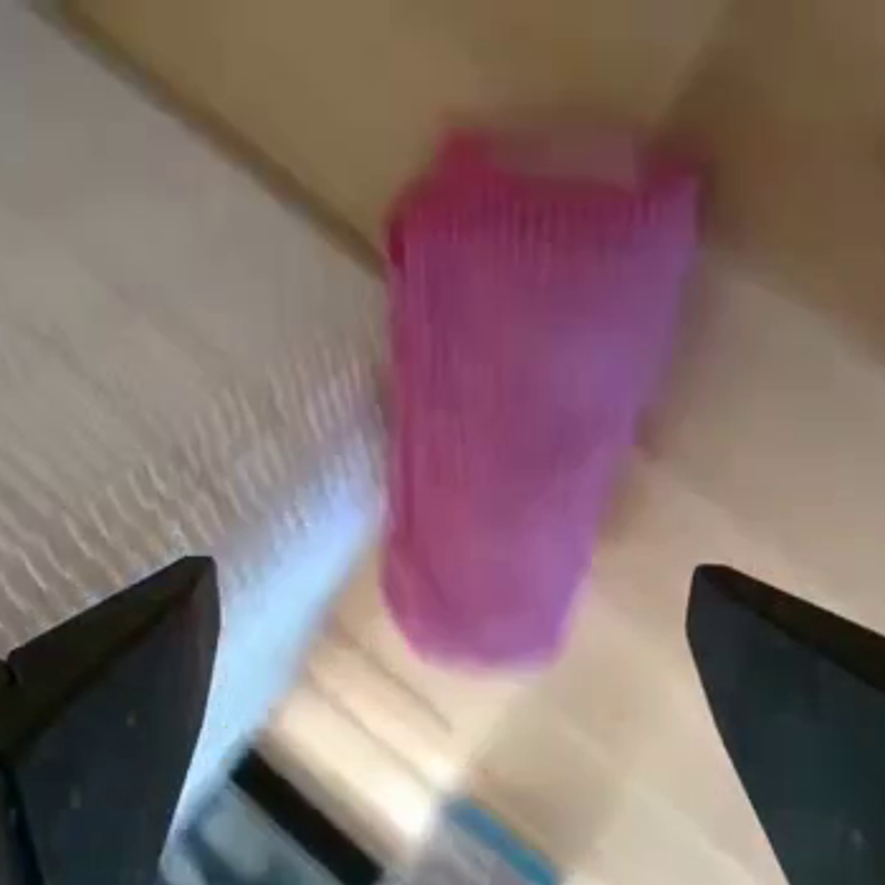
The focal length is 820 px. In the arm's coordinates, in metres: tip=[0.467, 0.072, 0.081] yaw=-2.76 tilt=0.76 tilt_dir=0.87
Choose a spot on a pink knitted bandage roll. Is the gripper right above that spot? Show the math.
Pink knitted bandage roll: pixel (537, 393)
Where the gripper would land: (700, 375)
Offset right in the image: about -0.015 m
Offset up in the image: about 0.008 m, ignoring height (the point only appears below the landing spot because of the viewpoint)
Image right, in the arm's axes = (cos(yaw), sin(yaw)) = (cos(-2.76), sin(-2.76)) = (-0.928, -0.372)
Image up, in the arm's axes = (-sin(yaw), cos(yaw)) = (0.372, -0.928)
Move = offset right * image right + offset up * image up = -0.015 * (-0.928, -0.372) + 0.008 * (0.372, -0.928) = (0.017, -0.002) m
Goal = tip + move = (0.467, 0.072) + (0.017, -0.002) = (0.484, 0.070) m
Length of the move = sqrt(0.017^2 + (-0.002)^2) = 0.017 m
Lined up (within 0.02 m)? 0.017 < 0.02, so yes
